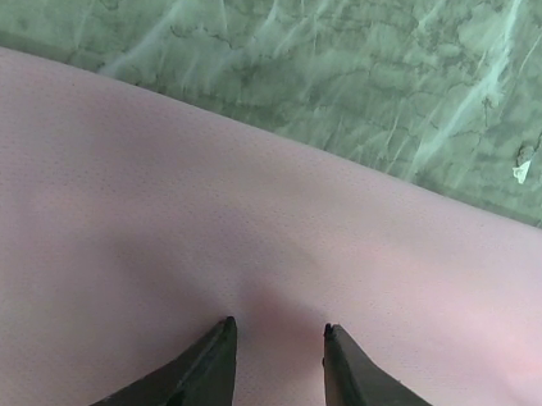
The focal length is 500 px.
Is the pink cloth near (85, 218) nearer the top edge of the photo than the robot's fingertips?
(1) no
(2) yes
2
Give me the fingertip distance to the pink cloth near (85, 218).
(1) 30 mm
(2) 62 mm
2
